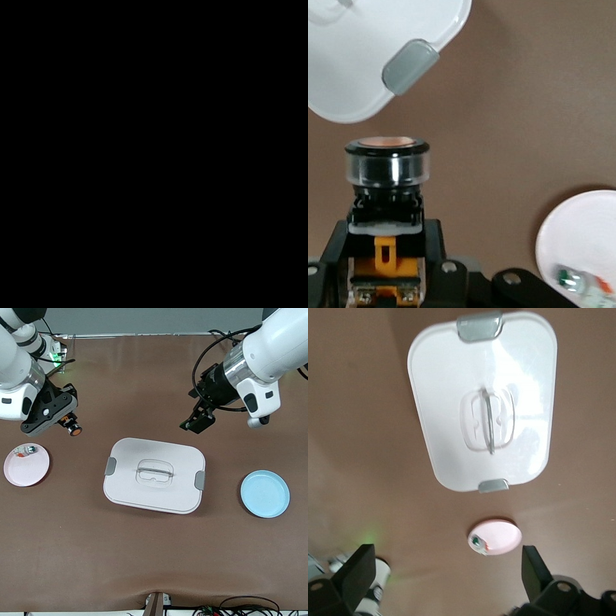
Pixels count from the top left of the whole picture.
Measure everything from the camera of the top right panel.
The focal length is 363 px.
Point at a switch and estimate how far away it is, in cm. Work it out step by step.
Position in the image: (387, 162)
Opposite edges: (347, 162), (428, 162)
Span in pixels = 428 - 347 = 81 px
Real span ~ 3.1 cm
Distance = focal length * real span / span in pixels = 363 * 3.1 / 81 = 13.9 cm
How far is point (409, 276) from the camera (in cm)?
13.4
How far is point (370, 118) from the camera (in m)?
0.570
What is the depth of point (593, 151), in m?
0.519
